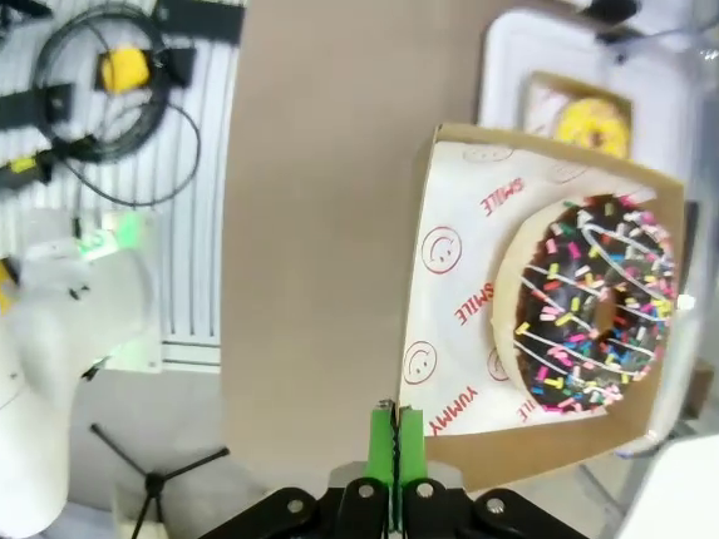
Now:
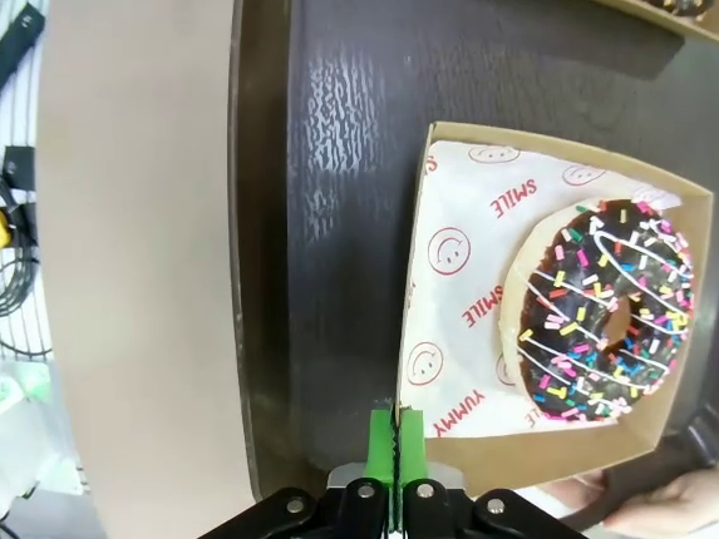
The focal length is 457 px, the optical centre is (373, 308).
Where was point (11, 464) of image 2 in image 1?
[108, 309]
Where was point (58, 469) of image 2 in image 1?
[135, 342]
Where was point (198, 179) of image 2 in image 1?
[416, 24]
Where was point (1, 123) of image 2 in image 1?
out of view
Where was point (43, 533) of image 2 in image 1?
hidden
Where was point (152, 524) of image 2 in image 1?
[284, 368]
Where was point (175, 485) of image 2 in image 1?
[328, 314]
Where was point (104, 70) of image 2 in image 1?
out of view
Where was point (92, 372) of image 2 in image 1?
[269, 181]
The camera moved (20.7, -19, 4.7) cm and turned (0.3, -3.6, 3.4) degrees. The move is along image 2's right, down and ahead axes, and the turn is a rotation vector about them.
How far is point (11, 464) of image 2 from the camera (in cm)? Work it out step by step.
In image 1: (108, 309)
Lens distortion: too large to triangulate
Depth ≈ 45.0 cm
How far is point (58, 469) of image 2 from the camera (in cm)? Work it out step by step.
In image 1: (135, 342)
Lens distortion: too large to triangulate
Depth ≈ 58.4 cm
